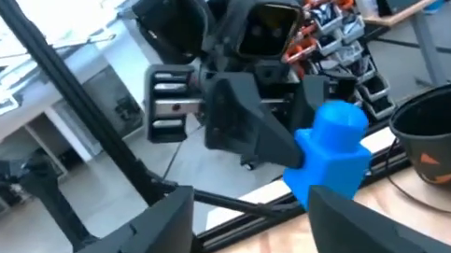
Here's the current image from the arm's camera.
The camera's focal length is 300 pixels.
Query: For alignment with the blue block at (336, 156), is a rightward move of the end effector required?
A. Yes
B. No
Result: A
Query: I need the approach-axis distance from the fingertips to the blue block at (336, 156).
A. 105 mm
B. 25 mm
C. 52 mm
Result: C
